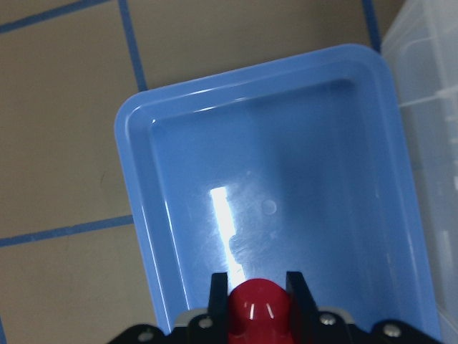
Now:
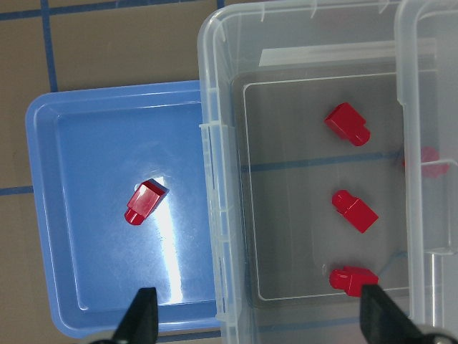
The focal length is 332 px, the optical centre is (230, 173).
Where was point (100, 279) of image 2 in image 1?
hidden
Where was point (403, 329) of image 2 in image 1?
on the gripper
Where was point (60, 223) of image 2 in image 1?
[168, 260]
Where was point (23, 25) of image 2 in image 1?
[97, 14]
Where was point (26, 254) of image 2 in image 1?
[128, 301]
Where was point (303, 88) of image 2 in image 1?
out of view
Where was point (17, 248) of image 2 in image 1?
[117, 294]
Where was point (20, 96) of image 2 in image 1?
[102, 104]
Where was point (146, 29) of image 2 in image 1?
out of view
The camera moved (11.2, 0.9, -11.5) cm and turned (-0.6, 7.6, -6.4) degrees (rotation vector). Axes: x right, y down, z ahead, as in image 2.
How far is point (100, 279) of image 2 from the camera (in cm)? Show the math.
In image 1: hidden, so can't triangulate
Depth: about 47.6 cm
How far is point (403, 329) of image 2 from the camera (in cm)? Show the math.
In image 1: it moves with the camera, so can't triangulate
Depth: about 11.0 cm
